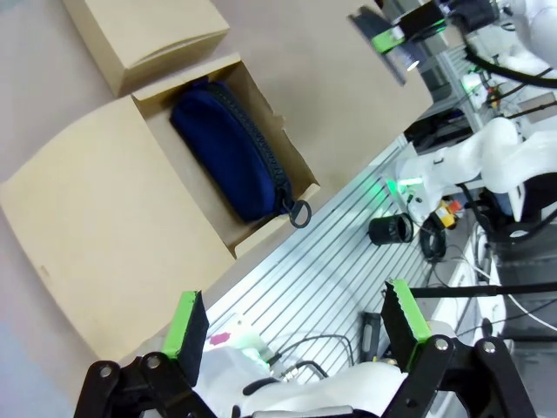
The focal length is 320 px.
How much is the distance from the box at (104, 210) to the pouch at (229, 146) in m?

~0.193 meters

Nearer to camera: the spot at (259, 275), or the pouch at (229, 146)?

the pouch at (229, 146)

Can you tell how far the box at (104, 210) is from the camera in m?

~0.307 meters

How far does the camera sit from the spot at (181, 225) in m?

~0.352 meters

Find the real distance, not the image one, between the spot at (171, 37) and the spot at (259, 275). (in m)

~0.483 meters

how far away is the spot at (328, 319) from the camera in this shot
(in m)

~0.741 meters

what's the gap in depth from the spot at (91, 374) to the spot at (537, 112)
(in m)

~1.988 meters

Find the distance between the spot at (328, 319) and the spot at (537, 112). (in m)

~2.849 meters

